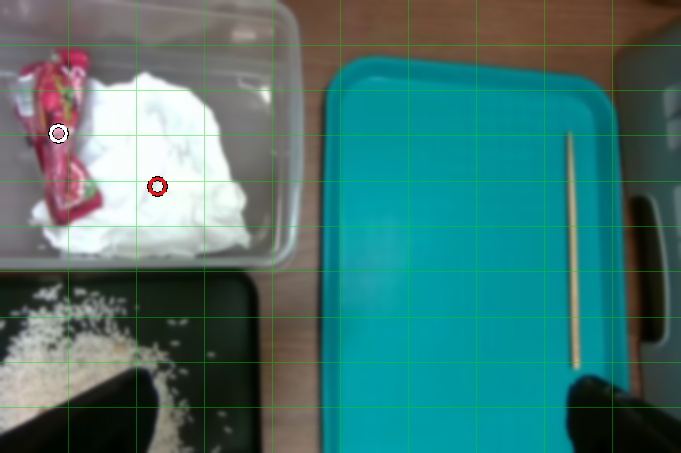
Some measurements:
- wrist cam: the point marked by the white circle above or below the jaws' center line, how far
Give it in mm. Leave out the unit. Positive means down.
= -5
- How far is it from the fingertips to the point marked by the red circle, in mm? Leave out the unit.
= 309
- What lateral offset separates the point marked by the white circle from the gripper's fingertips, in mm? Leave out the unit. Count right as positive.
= -224
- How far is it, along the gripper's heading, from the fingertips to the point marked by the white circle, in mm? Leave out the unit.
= 245
